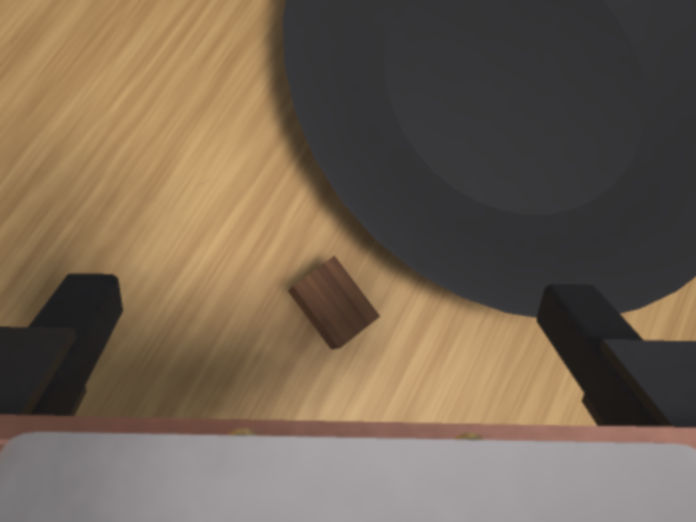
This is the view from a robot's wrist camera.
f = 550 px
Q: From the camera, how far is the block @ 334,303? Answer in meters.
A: About 0.240 m.
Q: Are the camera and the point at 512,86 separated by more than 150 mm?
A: yes
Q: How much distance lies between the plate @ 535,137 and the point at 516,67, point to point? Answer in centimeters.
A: Estimated: 3.9 cm.
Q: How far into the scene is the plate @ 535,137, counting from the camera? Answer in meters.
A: The camera is 0.297 m from the plate @ 535,137.
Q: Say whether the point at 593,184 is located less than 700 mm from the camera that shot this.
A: yes
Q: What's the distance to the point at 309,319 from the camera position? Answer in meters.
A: Looks like 0.253 m.
